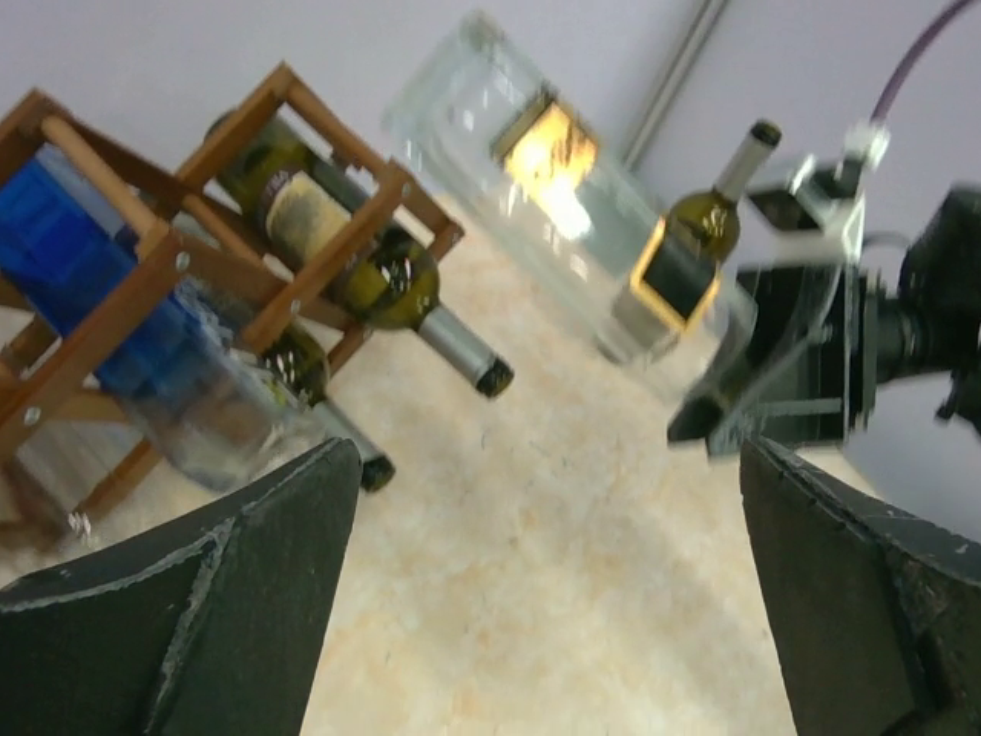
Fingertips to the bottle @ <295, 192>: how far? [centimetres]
About 39.0 cm
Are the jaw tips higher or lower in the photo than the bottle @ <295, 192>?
Lower
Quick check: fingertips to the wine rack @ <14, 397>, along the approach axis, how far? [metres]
About 0.110 m
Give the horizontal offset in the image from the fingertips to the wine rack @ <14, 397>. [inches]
10.1 in to the left
